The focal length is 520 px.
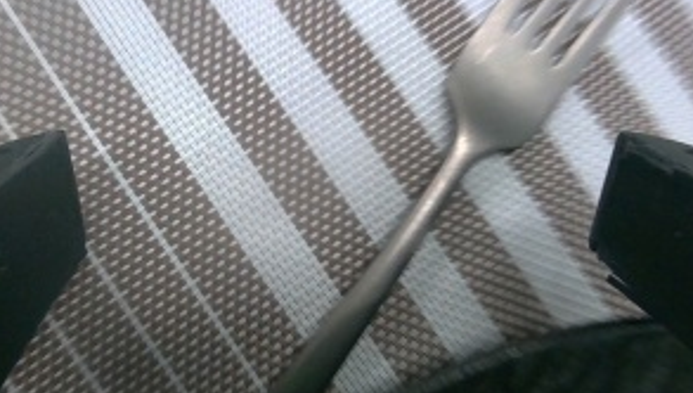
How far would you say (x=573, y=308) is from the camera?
0.109m

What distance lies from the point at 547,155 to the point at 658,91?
3.1cm

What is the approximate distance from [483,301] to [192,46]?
7.7cm

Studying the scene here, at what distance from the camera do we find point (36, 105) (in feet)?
0.304

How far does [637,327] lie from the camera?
9.5cm

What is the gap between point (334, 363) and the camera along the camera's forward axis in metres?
0.098

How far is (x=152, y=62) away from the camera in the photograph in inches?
3.83

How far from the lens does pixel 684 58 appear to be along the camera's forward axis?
0.394 feet

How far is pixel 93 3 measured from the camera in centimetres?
9.6

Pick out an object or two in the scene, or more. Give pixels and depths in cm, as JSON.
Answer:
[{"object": "striped placemat", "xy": [159, 150], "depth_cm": 9.6}]

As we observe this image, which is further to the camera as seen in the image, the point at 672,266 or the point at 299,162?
the point at 299,162

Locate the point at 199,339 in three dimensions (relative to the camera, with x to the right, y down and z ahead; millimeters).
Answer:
(-28, 27, 95)

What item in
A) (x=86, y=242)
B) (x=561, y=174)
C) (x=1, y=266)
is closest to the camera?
(x=1, y=266)

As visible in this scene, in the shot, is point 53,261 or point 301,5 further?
point 301,5

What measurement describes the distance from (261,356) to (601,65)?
0.311 feet

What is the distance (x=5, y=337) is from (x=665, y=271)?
0.298ft

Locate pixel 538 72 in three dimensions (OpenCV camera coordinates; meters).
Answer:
(0.040, -0.026, 0.112)

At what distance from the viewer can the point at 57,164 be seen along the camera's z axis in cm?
7.1
